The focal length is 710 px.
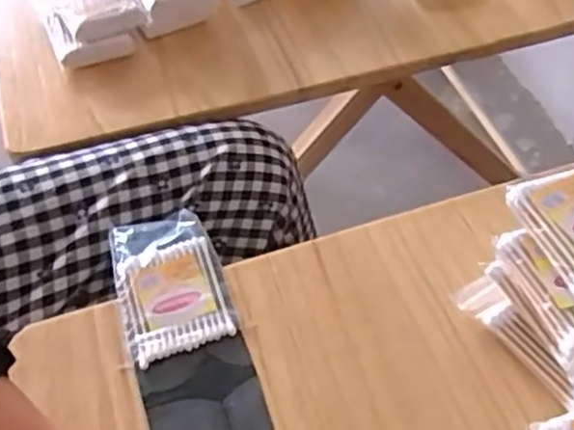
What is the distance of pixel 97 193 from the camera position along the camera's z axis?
18.45 inches

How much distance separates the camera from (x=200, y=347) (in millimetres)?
401

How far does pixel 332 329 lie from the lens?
0.41 metres

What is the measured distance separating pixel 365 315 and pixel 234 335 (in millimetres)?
76

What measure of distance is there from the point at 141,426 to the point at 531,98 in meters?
1.11

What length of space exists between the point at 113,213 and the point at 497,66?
39.41 inches

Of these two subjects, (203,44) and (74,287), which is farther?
(203,44)

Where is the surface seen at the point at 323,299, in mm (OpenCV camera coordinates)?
(22, 50, 422)

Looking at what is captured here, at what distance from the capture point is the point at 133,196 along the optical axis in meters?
0.47

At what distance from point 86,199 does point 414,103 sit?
1.550 ft

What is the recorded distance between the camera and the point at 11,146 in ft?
1.67

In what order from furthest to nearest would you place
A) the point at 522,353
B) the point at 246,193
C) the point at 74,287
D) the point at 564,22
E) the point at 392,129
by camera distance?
1. the point at 392,129
2. the point at 564,22
3. the point at 246,193
4. the point at 74,287
5. the point at 522,353

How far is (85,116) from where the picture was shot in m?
0.53

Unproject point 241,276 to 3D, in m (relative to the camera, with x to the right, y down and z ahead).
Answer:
(-0.027, 0.037, 0.431)

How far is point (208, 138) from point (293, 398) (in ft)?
0.67

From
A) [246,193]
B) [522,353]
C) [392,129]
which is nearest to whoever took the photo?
[522,353]

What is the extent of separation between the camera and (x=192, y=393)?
1.270 feet

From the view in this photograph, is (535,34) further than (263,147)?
Yes

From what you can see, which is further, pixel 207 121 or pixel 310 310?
pixel 207 121

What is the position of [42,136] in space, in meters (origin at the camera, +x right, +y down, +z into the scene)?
(-0.175, -0.056, 0.515)

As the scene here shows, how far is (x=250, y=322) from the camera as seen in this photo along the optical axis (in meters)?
0.41

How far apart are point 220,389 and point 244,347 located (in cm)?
2.8

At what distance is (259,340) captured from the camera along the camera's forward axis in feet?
1.33
